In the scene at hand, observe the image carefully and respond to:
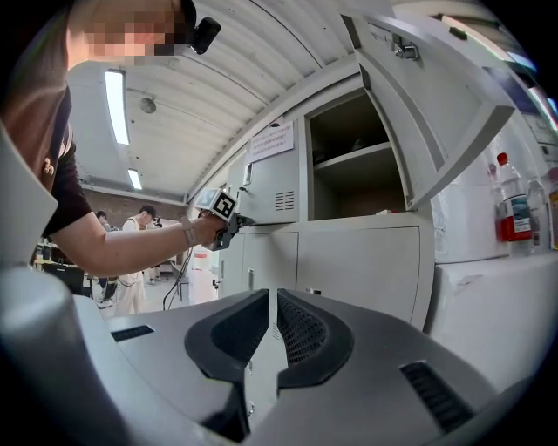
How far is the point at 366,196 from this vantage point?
1.833ft

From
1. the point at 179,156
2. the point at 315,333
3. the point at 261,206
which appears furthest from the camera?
the point at 179,156

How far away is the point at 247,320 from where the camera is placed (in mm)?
72

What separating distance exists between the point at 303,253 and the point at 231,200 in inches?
9.59

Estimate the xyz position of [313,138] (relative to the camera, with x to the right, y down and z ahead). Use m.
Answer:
(0.147, -0.343, 0.472)

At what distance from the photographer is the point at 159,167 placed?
2324mm

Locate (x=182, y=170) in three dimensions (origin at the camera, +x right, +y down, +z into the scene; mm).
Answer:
(-2219, -1255, 2600)

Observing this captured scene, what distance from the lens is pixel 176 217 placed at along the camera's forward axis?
4045 mm

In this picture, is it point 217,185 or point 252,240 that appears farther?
point 217,185

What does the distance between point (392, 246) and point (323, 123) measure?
20.13 inches

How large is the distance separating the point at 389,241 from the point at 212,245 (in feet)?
1.389

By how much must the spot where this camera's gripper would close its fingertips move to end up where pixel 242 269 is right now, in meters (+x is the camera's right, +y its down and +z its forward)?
(-0.146, 0.153, 0.457)

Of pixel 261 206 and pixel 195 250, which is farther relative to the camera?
pixel 195 250

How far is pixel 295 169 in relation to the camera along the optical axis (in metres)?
0.427

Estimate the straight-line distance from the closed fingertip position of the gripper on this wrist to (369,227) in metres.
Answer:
0.255

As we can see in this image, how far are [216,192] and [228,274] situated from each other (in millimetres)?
502

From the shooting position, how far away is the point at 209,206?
0.970ft

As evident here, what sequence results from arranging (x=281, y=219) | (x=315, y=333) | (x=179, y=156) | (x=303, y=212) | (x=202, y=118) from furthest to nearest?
1. (x=179, y=156)
2. (x=202, y=118)
3. (x=281, y=219)
4. (x=303, y=212)
5. (x=315, y=333)

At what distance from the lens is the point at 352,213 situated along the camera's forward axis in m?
0.602

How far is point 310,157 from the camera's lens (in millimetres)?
406

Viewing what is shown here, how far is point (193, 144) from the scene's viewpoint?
6.055 ft

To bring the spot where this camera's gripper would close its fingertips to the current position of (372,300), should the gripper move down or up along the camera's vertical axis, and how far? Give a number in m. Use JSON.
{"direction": "down", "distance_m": 0.109}

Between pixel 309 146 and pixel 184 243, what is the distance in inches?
18.90

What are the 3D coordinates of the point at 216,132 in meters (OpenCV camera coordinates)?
(-0.917, -1.380, 1.673)

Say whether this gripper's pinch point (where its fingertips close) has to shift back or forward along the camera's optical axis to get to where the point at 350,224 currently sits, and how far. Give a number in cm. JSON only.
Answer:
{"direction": "forward", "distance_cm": 17.5}

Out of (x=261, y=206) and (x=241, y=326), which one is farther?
(x=261, y=206)

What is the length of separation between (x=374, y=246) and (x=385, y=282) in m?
0.079
